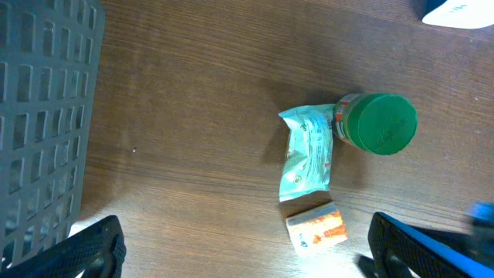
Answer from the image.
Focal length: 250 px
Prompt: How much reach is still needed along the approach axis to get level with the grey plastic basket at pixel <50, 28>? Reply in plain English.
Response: The forward distance from the fingertips along the gripper's axis to the grey plastic basket at pixel <50, 28> is 16.2 centimeters.

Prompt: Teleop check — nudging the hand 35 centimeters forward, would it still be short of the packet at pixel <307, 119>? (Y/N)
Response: N

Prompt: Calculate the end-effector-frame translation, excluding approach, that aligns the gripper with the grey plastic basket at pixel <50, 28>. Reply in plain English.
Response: To point right at the grey plastic basket at pixel <50, 28>, I need to shift 16.9 centimeters left and 6.4 centimeters up.

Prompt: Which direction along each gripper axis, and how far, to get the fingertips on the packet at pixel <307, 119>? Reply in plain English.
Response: In the tool frame, the offset from the fingertips to the packet at pixel <307, 119> is 7.1 centimeters right, 3.7 centimeters down and 20.7 centimeters forward.

